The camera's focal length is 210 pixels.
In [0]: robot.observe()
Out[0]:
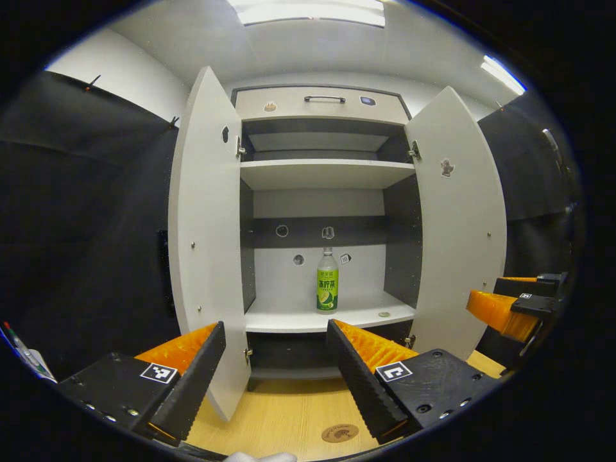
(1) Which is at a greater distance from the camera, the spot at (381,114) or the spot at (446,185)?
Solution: spot at (381,114)
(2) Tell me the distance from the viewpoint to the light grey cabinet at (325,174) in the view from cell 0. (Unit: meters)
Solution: 0.531
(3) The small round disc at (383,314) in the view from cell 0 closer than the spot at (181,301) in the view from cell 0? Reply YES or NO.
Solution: NO.
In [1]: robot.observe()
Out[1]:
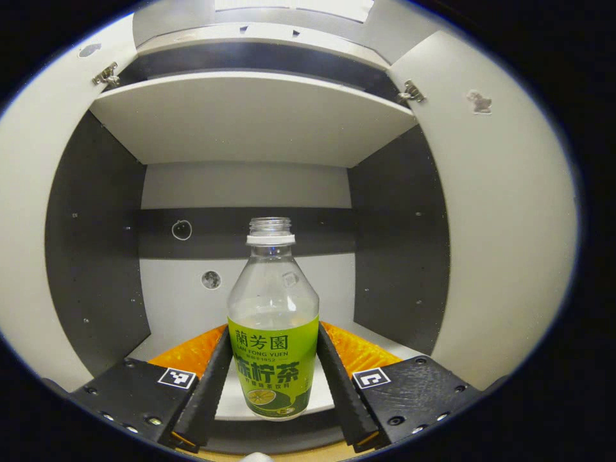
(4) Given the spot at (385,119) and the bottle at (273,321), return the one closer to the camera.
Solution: bottle at (273,321)
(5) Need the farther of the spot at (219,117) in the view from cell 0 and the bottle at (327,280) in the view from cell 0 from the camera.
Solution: bottle at (327,280) in the view from cell 0
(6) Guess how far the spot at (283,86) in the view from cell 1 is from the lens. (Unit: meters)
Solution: 0.188
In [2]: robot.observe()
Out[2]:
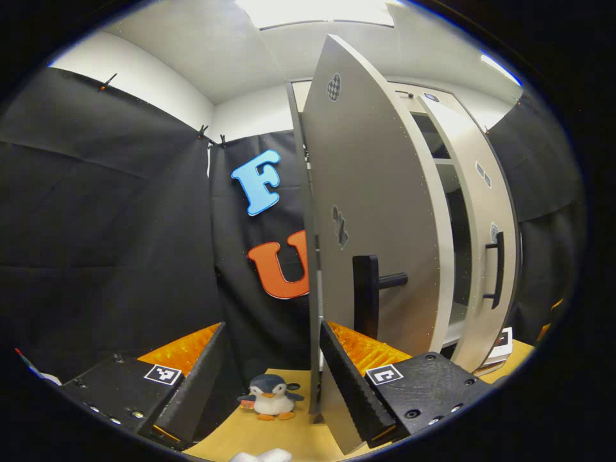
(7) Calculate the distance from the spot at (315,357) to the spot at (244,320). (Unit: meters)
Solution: 0.696
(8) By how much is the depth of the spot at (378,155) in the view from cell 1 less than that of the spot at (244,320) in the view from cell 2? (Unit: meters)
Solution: 0.524
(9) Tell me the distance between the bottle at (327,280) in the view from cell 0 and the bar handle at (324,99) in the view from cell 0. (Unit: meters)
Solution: 0.563
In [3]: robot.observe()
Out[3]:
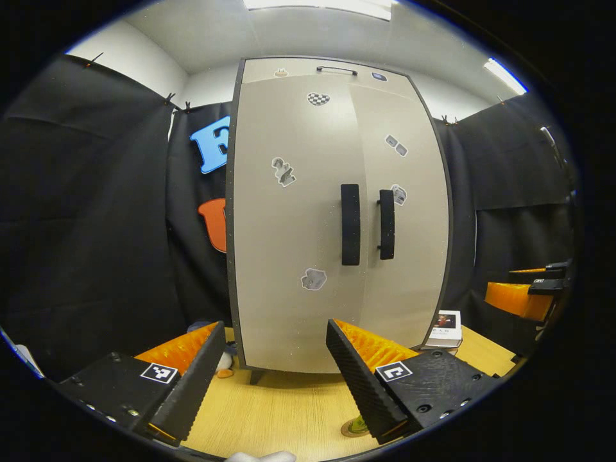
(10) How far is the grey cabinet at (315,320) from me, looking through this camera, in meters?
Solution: 0.349
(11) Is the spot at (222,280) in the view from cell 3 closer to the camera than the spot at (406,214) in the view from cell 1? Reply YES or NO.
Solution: NO.
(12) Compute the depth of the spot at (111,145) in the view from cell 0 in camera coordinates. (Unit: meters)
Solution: 0.477
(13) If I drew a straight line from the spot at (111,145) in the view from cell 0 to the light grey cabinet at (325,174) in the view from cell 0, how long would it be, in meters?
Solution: 0.876
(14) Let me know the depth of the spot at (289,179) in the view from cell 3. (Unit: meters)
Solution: 0.343
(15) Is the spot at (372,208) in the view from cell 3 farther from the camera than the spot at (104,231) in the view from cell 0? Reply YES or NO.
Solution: NO.
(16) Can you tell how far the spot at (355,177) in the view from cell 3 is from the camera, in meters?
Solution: 0.348
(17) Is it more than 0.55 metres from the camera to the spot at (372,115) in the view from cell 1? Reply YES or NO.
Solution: NO.
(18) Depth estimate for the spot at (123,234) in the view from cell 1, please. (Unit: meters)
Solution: 0.244
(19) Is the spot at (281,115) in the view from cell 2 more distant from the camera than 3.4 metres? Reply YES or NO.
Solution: NO.
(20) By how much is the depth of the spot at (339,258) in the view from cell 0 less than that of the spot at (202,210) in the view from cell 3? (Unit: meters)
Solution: 0.218
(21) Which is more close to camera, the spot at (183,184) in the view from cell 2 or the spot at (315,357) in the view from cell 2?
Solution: spot at (315,357) in the view from cell 2
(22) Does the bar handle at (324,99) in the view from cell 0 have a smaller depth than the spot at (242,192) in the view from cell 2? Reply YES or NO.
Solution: YES.
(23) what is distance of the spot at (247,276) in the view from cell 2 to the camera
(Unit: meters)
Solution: 0.921
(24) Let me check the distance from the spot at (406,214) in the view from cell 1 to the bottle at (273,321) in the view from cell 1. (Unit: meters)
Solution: 0.292
